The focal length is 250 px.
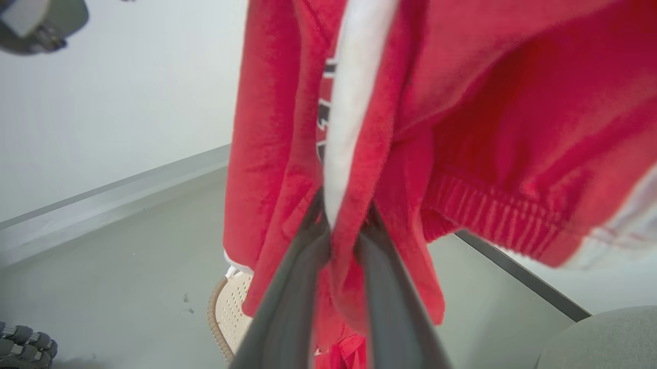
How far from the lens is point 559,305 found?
2.082 feet

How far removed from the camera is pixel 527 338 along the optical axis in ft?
1.972

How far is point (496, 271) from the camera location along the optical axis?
69.7 cm

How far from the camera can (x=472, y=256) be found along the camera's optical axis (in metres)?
0.707

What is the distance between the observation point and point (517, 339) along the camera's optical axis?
59.8cm

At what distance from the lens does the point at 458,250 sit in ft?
2.348

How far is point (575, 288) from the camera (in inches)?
23.31

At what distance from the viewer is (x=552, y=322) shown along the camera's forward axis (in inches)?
24.99

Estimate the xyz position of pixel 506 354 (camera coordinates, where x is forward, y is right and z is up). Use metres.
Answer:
(0.572, 0.403, -0.348)

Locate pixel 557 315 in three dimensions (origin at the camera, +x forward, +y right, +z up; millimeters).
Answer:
(647, 595, -294)

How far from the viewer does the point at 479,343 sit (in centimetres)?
58.4
